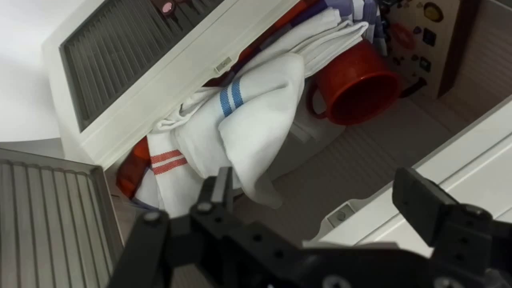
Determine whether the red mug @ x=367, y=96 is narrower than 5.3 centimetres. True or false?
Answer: false
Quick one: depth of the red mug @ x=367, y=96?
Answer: roughly 366 millimetres
